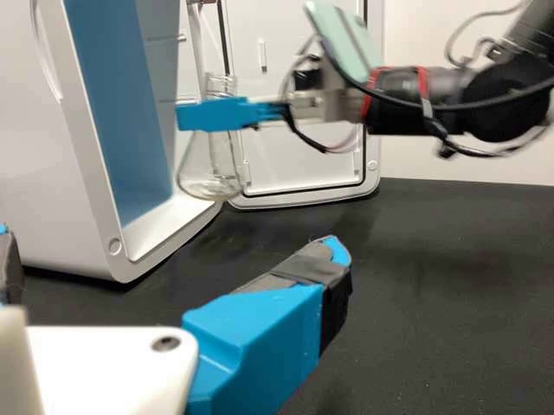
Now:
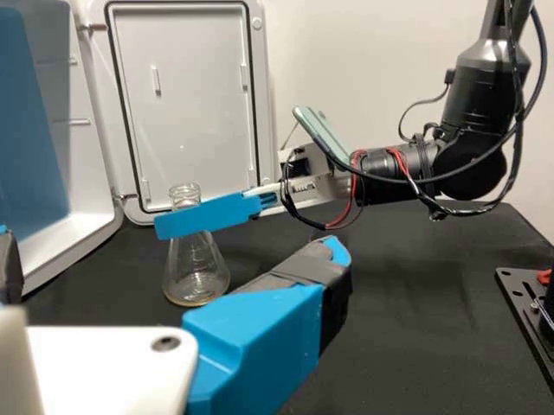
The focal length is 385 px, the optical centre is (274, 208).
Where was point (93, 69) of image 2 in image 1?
[201, 45]
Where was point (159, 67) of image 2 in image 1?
[266, 40]
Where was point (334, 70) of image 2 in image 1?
[458, 38]
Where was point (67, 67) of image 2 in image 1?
[176, 44]
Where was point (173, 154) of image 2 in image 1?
[275, 135]
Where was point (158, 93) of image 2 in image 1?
[264, 69]
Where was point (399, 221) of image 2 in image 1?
[540, 216]
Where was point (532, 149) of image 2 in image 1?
out of view
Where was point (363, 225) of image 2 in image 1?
[494, 218]
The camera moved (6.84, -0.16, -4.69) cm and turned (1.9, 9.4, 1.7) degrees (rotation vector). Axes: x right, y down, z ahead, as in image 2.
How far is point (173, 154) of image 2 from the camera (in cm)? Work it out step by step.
Same point in image 1: (275, 135)
Lens distortion: small
Without the rotation = (275, 135) rotated by (-1.9, -9.4, -1.7) degrees = (209, 148)
Parallax in x = 209 - 173 = 36 px
Pixels from centre = 209 - 274 = -65 px
Depth = (focal length · move right - pixels from centre · move ahead) / parallax = (385 · 6.84 - (-65) · (-4.69)) / 36 = (2633.4 - 304.85) / 36 = 2328.55 / 36 = 64.7 cm
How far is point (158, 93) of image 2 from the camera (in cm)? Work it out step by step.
Same point in image 1: (264, 69)
Lens distortion: small
Without the rotation = (264, 69) rotated by (-1.9, -9.4, -1.7) degrees = (196, 82)
Parallax in x = 196 - 158 = 38 px
Pixels from centre = 196 - 274 = -78 px
Depth = (focal length · move right - pixels from centre · move ahead) / parallax = (385 · 6.84 - (-78) · (-4.69)) / 38 = (2633.4 - 365.82) / 38 = 2267.58 / 38 = 59.7 cm
